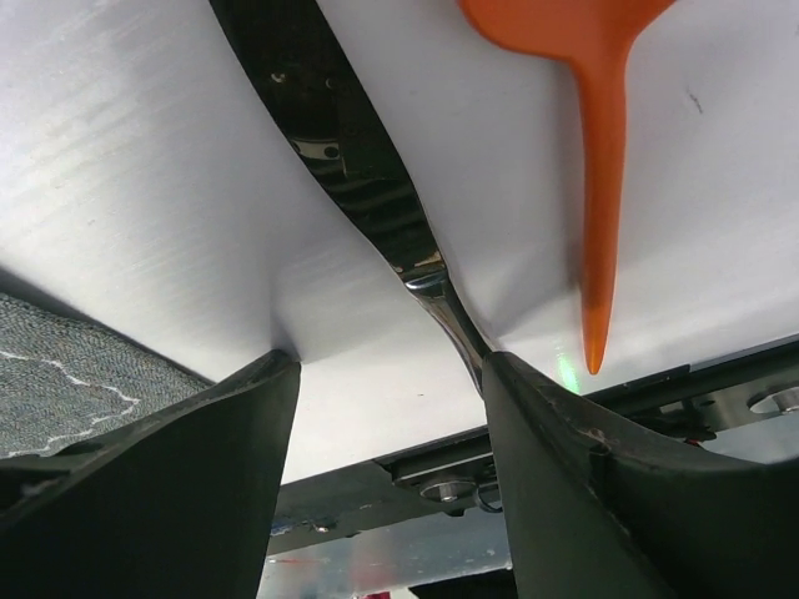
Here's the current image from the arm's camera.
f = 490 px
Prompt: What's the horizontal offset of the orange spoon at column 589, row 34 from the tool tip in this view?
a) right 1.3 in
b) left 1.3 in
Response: a

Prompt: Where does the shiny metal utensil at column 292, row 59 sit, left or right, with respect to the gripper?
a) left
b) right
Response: a

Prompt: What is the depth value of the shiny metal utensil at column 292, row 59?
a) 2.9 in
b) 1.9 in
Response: a

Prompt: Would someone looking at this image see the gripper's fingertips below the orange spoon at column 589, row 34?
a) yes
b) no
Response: a

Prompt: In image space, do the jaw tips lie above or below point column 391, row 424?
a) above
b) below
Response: a

